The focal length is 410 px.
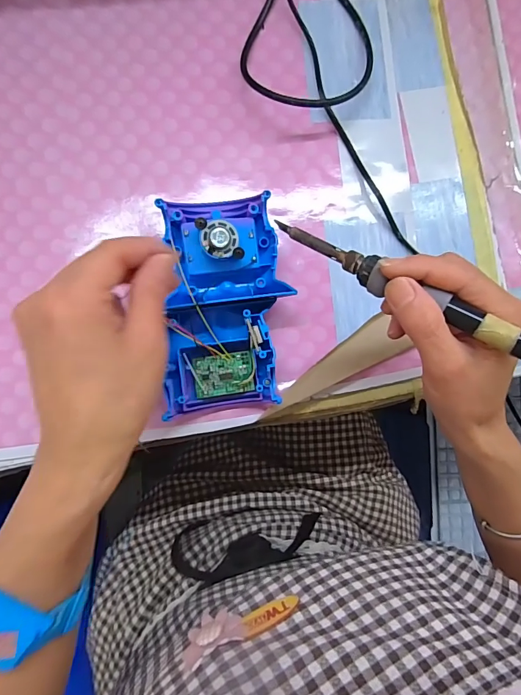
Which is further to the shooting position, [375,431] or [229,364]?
[375,431]

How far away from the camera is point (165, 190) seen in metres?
0.340

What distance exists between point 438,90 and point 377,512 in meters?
0.432

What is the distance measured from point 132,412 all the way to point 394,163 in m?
0.288

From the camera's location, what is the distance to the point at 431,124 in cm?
34.5

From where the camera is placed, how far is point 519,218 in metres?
0.343

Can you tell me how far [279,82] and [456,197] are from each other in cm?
17.8

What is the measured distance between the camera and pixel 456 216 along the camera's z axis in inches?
13.28

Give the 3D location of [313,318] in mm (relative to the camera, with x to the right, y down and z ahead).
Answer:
(46, -24, 333)

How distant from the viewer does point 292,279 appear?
0.333m

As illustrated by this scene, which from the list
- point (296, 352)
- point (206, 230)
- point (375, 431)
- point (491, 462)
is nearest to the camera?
point (491, 462)

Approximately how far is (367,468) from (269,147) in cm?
36.6

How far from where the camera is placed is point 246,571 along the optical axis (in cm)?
37.0

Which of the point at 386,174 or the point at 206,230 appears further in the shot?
the point at 386,174

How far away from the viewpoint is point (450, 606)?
227 millimetres

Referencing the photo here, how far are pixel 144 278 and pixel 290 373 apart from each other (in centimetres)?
14.5

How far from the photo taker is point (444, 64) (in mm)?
348

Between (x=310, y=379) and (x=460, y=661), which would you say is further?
(x=310, y=379)

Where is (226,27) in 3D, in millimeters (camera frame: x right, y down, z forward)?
(-25, -269, 351)

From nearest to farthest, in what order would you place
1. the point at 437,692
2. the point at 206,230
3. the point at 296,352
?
the point at 437,692
the point at 206,230
the point at 296,352

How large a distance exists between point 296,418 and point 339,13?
349 mm

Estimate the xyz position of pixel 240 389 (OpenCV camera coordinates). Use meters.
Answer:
(-0.013, 0.031, 0.309)

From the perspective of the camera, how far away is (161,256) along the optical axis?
23.7cm
